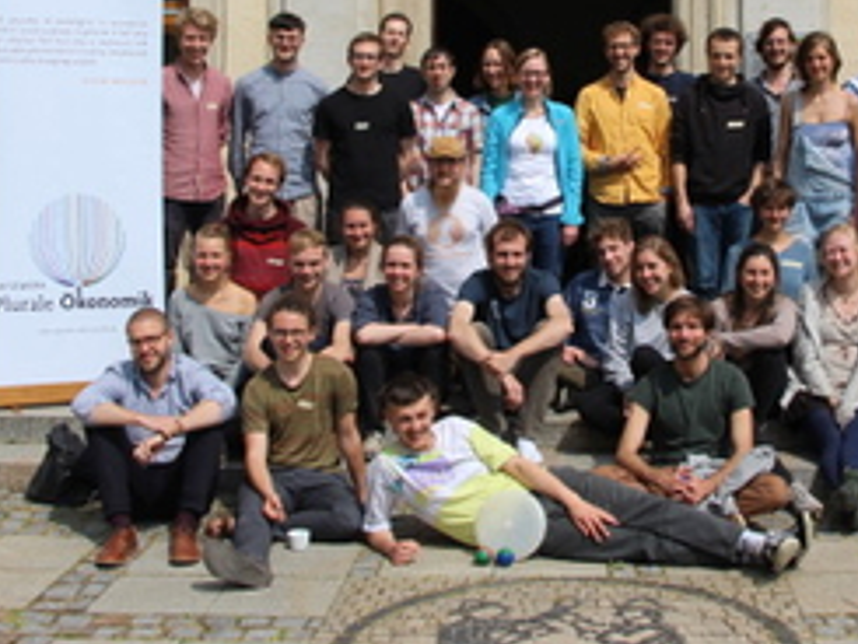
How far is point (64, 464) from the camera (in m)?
5.586
